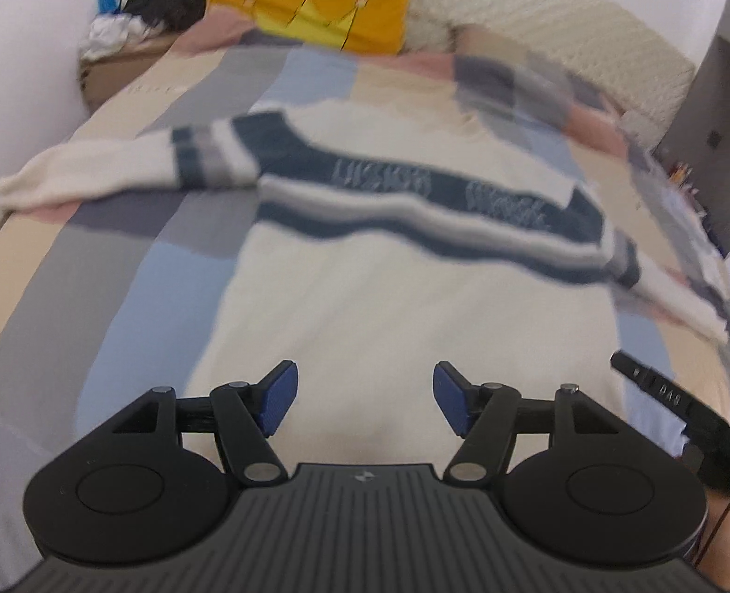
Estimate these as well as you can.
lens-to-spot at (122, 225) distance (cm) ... 35.7
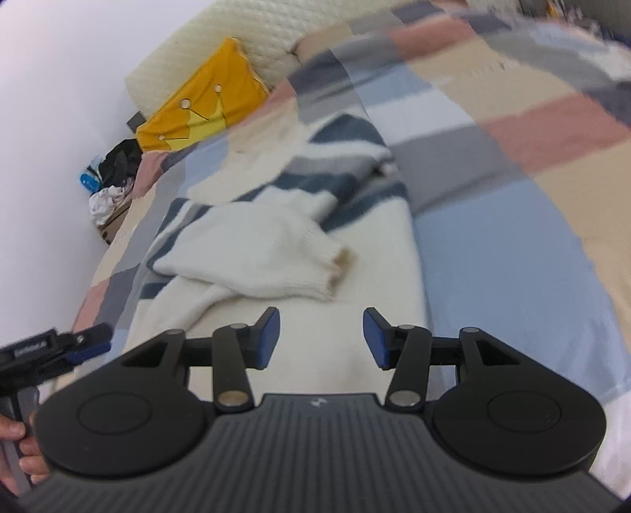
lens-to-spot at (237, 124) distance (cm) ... 86.0
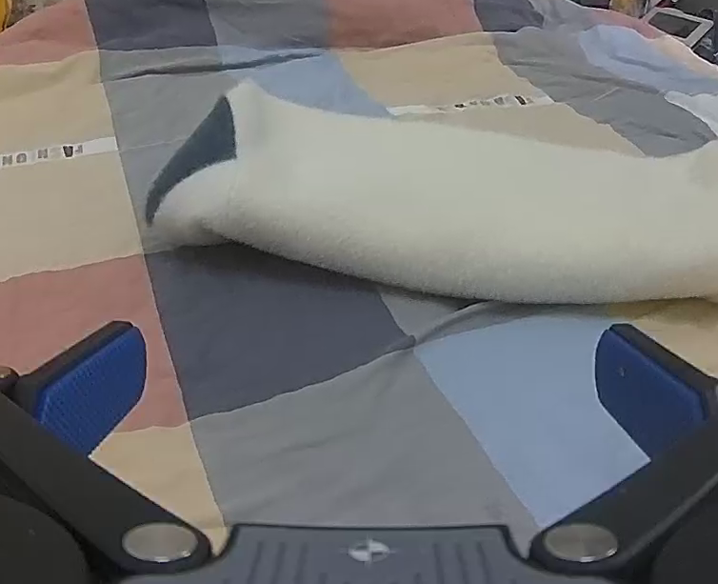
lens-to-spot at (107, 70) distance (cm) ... 84.0
